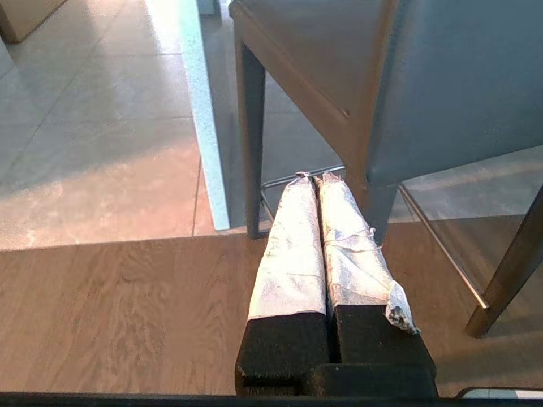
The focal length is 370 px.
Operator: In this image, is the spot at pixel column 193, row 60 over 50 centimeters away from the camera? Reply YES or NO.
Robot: YES
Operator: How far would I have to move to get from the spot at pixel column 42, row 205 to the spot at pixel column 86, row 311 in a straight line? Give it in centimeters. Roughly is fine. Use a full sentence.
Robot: Measured in 3D, the distance from the spot at pixel column 42, row 205 to the spot at pixel column 86, row 311 is 41 centimeters.
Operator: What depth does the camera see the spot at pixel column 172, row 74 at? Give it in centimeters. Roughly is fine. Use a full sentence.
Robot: Relative to the camera, the spot at pixel column 172, row 74 sits at a depth of 163 centimeters.
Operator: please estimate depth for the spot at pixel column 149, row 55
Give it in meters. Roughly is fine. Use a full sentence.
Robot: The estimated depth of the spot at pixel column 149, row 55 from the camera is 1.78 meters.
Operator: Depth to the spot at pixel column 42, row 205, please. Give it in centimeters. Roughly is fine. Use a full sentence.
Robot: The depth of the spot at pixel column 42, row 205 is 106 centimeters.
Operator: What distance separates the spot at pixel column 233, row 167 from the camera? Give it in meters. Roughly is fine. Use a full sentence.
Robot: Relative to the camera, the spot at pixel column 233, row 167 sits at a depth of 1.17 meters.
